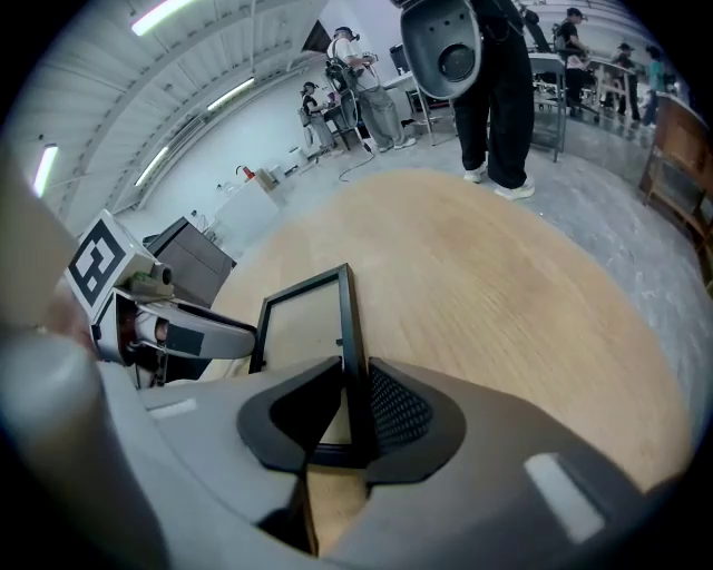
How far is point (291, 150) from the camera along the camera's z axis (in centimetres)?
417.3

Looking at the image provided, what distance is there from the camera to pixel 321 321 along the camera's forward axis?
12.9 centimetres

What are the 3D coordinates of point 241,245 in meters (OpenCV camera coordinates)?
(-1.685, -0.521, 2.189)

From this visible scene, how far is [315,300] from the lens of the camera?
140mm

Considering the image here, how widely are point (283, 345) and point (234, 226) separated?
106.38 inches

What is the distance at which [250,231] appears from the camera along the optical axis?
220.4 centimetres

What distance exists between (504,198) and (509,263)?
8.9 cm

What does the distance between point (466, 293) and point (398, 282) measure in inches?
2.16

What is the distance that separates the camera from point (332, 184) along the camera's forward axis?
1857 mm

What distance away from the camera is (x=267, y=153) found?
3.933 metres

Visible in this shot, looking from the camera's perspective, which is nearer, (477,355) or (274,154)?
(477,355)

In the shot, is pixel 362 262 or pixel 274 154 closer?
pixel 362 262

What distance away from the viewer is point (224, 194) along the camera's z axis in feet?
13.450

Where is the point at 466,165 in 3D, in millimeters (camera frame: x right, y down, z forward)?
(690, -718, 810)

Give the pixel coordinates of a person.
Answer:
[502,89]

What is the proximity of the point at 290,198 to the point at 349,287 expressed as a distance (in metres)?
2.759

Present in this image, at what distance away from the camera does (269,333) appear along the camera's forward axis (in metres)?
0.142

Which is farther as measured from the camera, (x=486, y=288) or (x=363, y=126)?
(x=363, y=126)
